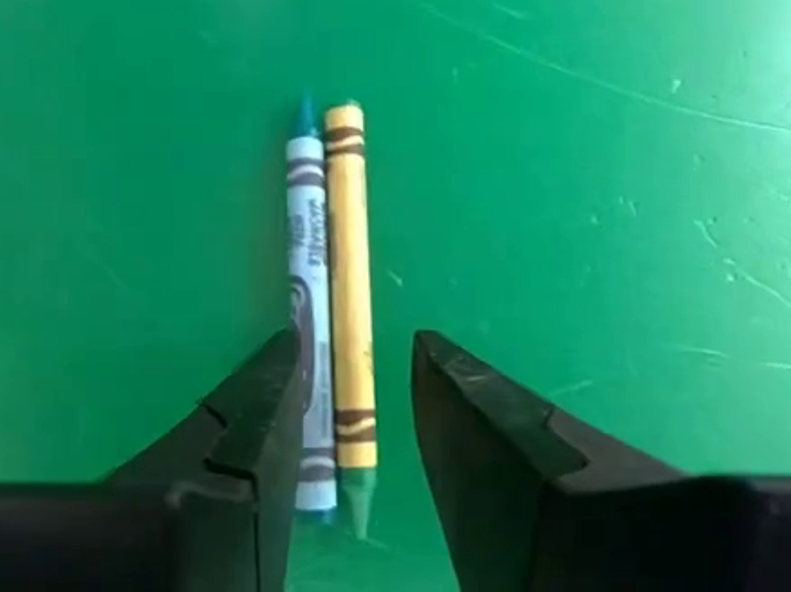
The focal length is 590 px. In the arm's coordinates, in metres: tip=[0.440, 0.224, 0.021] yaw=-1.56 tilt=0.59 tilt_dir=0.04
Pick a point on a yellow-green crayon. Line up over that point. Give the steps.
Yellow-green crayon: pixel (356, 421)
Going straight down, the gripper lands at: (368, 366)
Offset right in the image ≈ -0.002 m
Offset up in the image ≈ -0.011 m
Image right, in the arm's axes = (cos(yaw), sin(yaw)) = (cos(-1.56), sin(-1.56)) = (0.011, -1.000)
Image up, in the arm's axes = (-sin(yaw), cos(yaw)) = (1.000, 0.011)
Move = offset right × image right + offset up × image up = -0.002 × (0.011, -1.000) + (-0.011) × (1.000, 0.011) = (-0.011, 0.002) m
New position = tip + move = (0.440, 0.224) + (-0.011, 0.002) = (0.429, 0.226) m
Length of the move = √((-0.011)² + 0.002²) = 0.011 m
Lined up already (within 0.02 m)? 0.011 < 0.02, so yes
